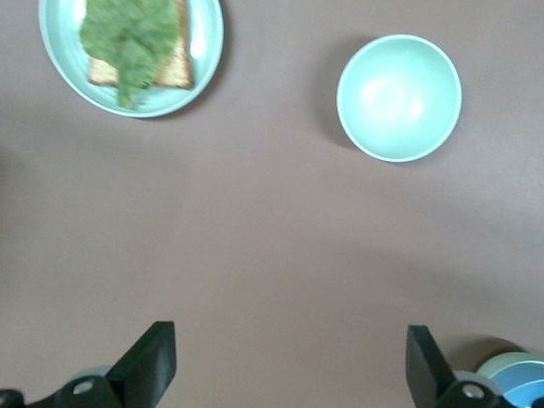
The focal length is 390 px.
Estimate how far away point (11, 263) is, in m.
0.514
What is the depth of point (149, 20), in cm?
42.7
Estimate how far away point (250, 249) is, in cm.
51.6
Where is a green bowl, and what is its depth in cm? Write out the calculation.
Position in the image: (399, 89)
Edges: (399, 34), (399, 161)
Size in the image = 161 - 34 = 127 px
Physical size ≈ 13.8 cm
Depth = focal length × physical size / size in the image = 390 × 13.8 / 127 = 42.4 cm
